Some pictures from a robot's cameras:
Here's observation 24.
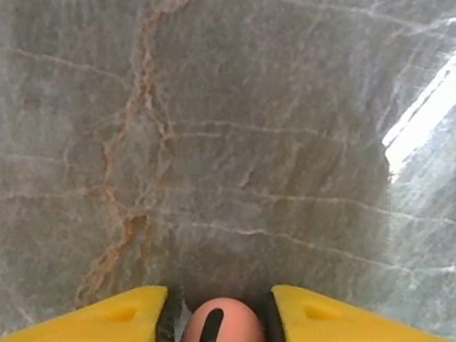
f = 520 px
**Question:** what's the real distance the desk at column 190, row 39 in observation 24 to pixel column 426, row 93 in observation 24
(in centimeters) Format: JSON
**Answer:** {"estimate_cm": 3.5}

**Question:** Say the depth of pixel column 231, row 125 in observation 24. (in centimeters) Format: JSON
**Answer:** {"estimate_cm": 7.8}

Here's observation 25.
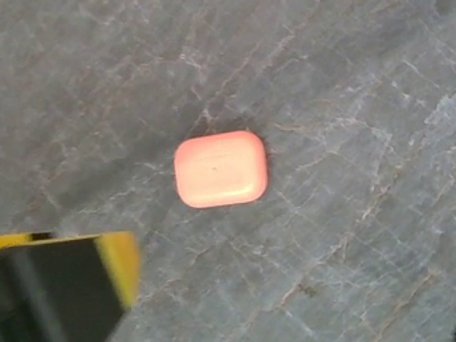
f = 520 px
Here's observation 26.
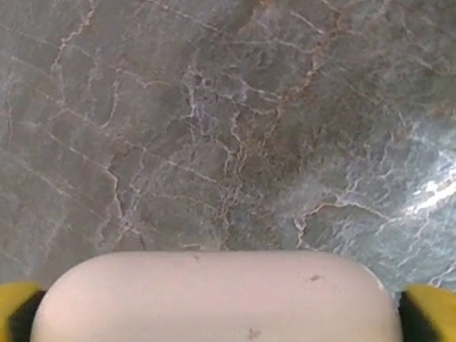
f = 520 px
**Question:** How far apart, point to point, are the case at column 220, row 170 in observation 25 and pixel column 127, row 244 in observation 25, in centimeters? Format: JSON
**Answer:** {"estimate_cm": 9.3}

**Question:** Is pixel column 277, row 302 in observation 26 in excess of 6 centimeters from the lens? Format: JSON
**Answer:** {"estimate": true}

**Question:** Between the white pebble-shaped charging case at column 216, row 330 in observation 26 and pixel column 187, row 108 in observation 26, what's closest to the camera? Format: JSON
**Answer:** {"estimate": "white pebble-shaped charging case at column 216, row 330 in observation 26"}

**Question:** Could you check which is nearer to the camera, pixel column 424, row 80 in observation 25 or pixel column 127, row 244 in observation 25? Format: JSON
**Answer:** {"estimate": "pixel column 127, row 244 in observation 25"}

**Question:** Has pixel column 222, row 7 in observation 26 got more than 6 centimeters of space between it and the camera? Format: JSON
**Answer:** {"estimate": true}

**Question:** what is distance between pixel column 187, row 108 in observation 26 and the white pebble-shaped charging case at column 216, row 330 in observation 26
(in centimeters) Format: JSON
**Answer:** {"estimate_cm": 6.9}

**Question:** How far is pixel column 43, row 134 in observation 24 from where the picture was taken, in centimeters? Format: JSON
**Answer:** {"estimate_cm": 7.8}

